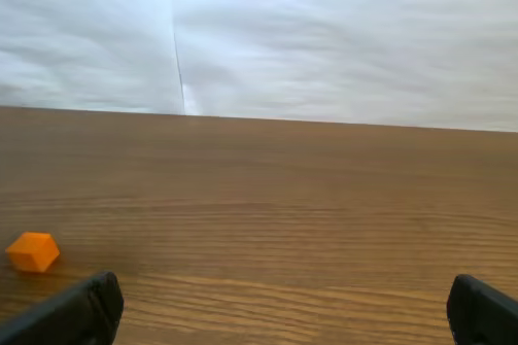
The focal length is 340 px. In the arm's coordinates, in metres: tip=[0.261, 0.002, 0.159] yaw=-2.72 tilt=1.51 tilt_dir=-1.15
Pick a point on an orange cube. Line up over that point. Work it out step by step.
Orange cube: at (34, 252)
Where the gripper would land: below the image
Gap right in the image: about -0.232 m
Gap up in the image: about 0.162 m
Image right, in the arm's axes = (cos(yaw), sin(yaw)) = (cos(-2.72), sin(-2.72)) = (-0.912, -0.409)
Image up, in the arm's axes = (-sin(yaw), cos(yaw)) = (0.409, -0.912)
Move = gap right * image right + gap up * image up = -0.232 * (-0.912, -0.409) + 0.162 * (0.409, -0.912) = (0.278, -0.053) m
Target = tip + move = (0.261, 0.002) + (0.278, -0.053) = (0.539, -0.051) m
Length of the move = sqrt(0.278^2 + (-0.053)^2) = 0.283 m
Lined up before moving (within 0.02 m)? 0.283 >= 0.02, so no
